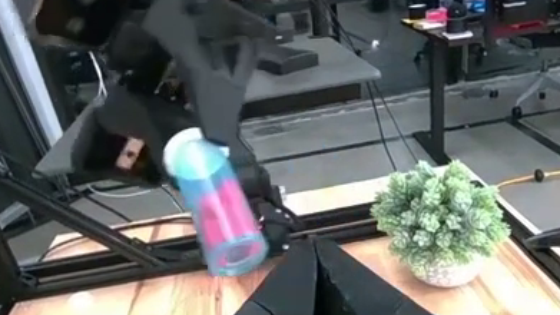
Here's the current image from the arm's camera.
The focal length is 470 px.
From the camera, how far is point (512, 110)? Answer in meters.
about 3.29 metres
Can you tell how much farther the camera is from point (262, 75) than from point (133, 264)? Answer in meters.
about 0.44 metres
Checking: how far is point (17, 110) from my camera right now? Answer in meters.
about 3.08 metres
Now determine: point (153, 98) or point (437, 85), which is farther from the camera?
point (437, 85)
